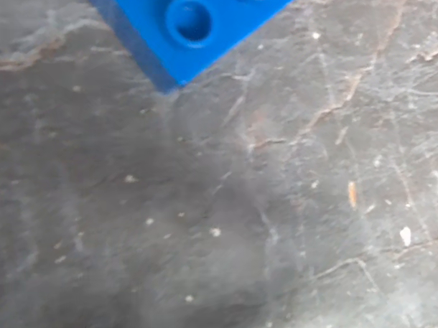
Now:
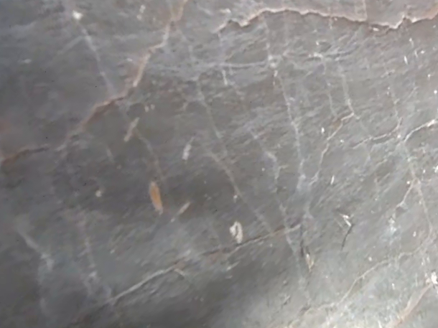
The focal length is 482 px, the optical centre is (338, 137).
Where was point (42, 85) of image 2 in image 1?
[287, 89]
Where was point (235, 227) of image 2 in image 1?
[405, 231]
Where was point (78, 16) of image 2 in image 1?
[316, 36]
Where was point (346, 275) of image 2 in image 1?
out of view
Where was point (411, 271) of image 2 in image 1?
out of view
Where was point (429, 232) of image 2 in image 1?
out of view
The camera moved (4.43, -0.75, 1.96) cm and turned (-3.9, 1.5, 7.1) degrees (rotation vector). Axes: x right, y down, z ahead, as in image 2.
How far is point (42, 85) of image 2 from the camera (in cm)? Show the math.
In image 1: (287, 89)
Lens distortion: small
Without the rotation = (287, 89) rotated by (3.9, -1.5, -7.1) degrees = (266, 63)
Shift in x = 266 - 42 = 224 px
Pixels from centre = 266 - 338 = -72 px
Depth = (focal length * move right - pixels from centre * move ahead) / shift = (482 * 4.43 - (-72) * 1.96) / 224 = (2135.26 - (-141.12)) / 224 = 2276.38 / 224 = 10.2 cm
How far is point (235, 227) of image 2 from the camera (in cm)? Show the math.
In image 1: (405, 231)
Lens distortion: small, but non-square pixels can throw off triangulation
Estimated depth: about 12.2 cm
